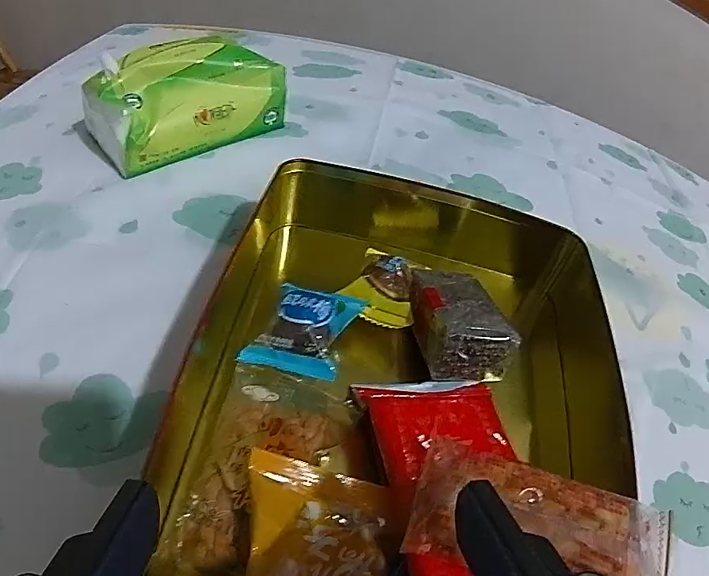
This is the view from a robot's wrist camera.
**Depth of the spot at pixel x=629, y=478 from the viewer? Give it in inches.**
6.2 in

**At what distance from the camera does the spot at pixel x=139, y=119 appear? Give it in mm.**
287 mm

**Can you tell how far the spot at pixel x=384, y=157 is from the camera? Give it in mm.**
368 mm

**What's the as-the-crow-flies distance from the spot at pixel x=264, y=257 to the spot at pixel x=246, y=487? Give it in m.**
0.129 m

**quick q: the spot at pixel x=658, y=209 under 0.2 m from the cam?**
no

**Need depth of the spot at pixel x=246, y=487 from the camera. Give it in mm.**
158 mm

